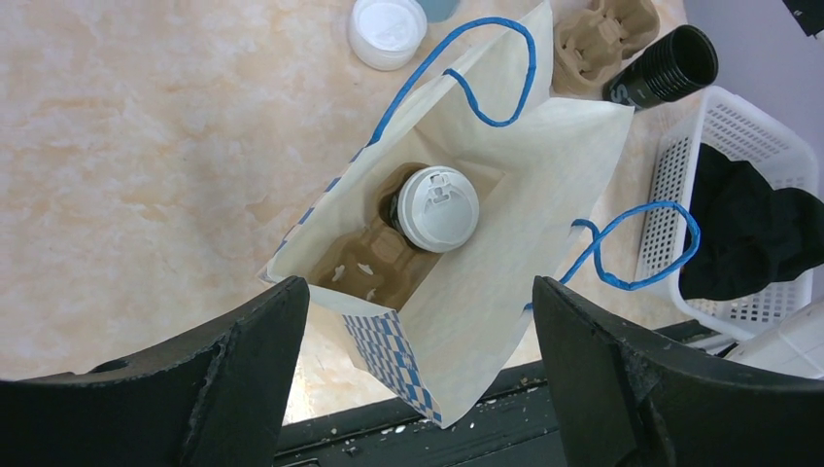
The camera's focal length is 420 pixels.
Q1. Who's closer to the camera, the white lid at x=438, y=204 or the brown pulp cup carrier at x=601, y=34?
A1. The white lid.

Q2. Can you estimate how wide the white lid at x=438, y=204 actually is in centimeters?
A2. Around 8.7cm.

